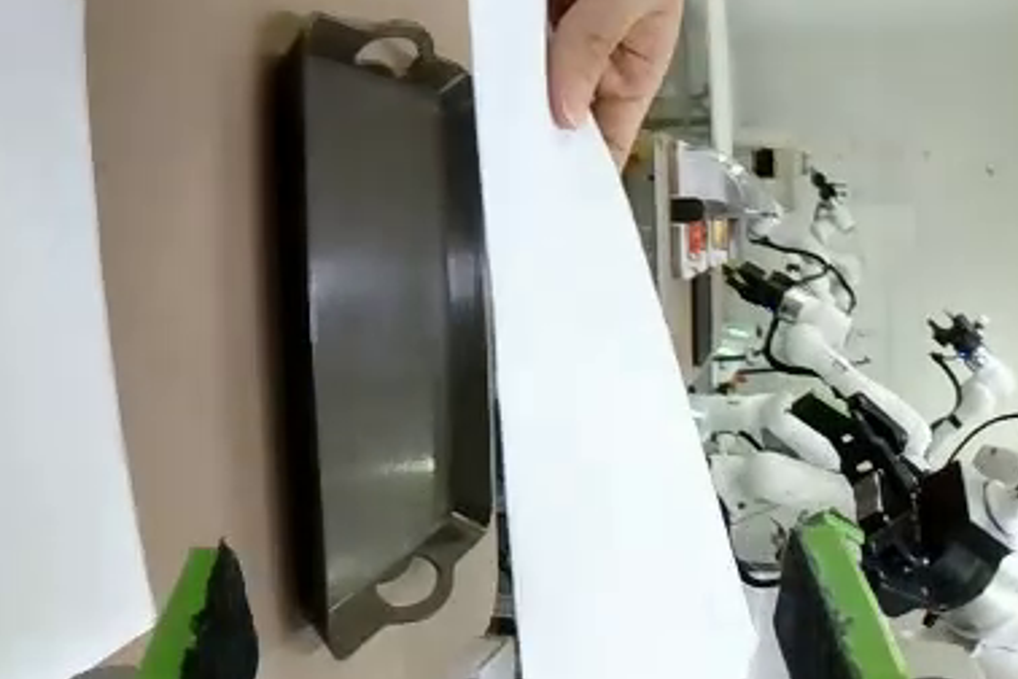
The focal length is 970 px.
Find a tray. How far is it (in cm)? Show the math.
Pixel: (378, 214)
Edges: (370, 31), (399, 623)
Span in the image = sqrt((399 - 370)^2 + (623 - 31)^2) = 593 px
Actual span: about 41.5 cm
Distance = focal length * actual span / span in the image = 970 * 41.5 / 593 = 67.9 cm
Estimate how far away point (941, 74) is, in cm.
505.1
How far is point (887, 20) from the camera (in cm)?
505.9
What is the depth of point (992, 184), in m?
4.99
